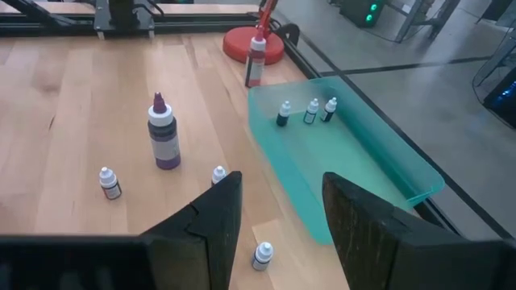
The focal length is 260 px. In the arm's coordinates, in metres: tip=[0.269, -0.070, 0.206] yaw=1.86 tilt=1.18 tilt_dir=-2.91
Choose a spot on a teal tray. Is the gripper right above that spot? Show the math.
Teal tray: at (379, 174)
Where the gripper would land: below the image
Offset right in the image ≈ 0.214 m
Offset up in the image ≈ 0.206 m
Image right, in the arm's axes = (cos(yaw), sin(yaw)) = (cos(1.86), sin(1.86)) = (-0.285, 0.958)
Image up, in the arm's axes = (-sin(yaw), cos(yaw)) = (-0.958, -0.285)
Move = offset right · image right + offset up · image up = 0.214 · (-0.285, 0.958) + 0.206 · (-0.958, -0.285) = (-0.258, 0.146) m
Goal = tip + move = (0.269, -0.070) + (-0.258, 0.146) = (0.011, 0.076) m
Distance to move = √((-0.258)² + 0.146²) = 0.296 m
Lined up (within 0.02 m)? 0.296 ≥ 0.02, so no
